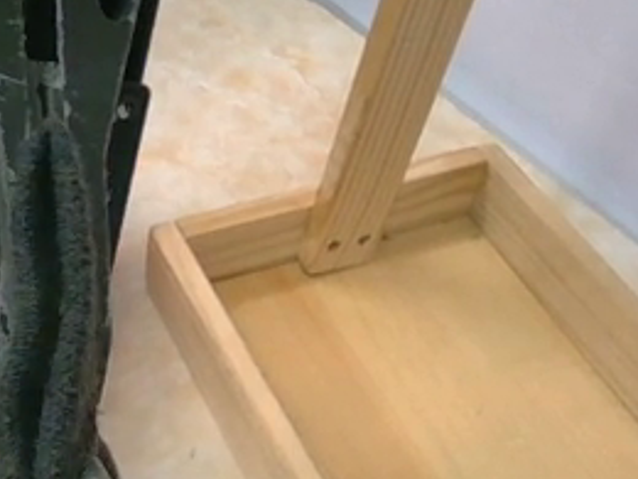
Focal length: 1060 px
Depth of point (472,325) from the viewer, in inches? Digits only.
26.3
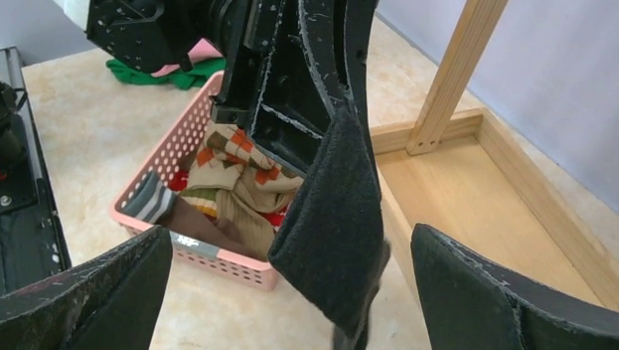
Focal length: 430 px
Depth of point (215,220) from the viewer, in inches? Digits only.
21.2
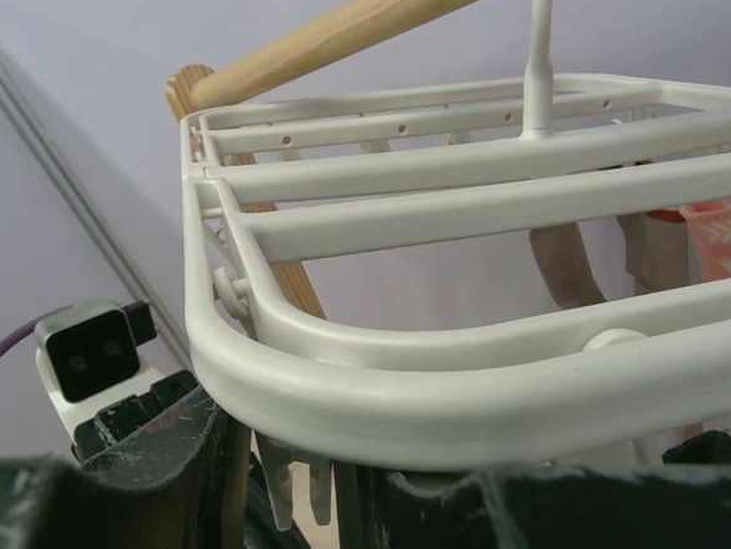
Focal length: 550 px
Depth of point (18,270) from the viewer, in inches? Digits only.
32.2
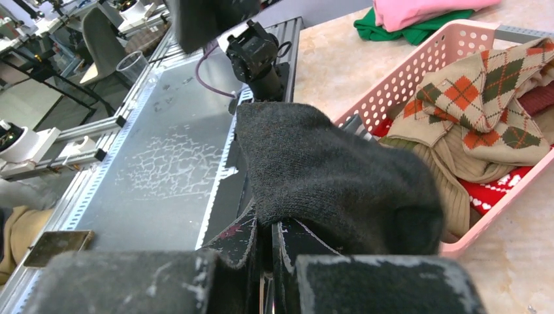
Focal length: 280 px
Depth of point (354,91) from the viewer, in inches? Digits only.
20.6
